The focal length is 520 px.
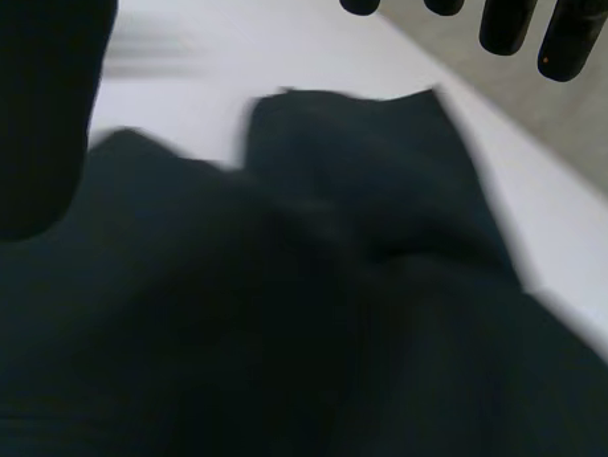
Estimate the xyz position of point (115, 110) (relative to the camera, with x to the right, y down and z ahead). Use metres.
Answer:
(-0.131, -0.083, 0.370)

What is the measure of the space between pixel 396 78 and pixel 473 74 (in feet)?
0.515

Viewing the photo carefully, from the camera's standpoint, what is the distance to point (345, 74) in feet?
1.843

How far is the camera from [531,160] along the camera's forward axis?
607 millimetres

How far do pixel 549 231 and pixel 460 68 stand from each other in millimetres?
319

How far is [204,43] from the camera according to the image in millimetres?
484

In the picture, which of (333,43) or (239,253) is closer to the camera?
(239,253)

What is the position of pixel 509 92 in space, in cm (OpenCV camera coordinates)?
(27.7, -18.4, 67.5)

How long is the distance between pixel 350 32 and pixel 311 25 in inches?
2.51

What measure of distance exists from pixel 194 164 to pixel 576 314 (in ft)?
1.043

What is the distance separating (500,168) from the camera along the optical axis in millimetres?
553

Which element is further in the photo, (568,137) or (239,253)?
(568,137)

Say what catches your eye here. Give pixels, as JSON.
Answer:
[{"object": "shorts", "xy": [296, 333]}]

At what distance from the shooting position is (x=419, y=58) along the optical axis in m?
0.706

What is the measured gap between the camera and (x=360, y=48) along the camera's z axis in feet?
2.109

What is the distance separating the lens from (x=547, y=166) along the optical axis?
0.620 meters

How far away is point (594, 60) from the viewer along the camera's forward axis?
593mm
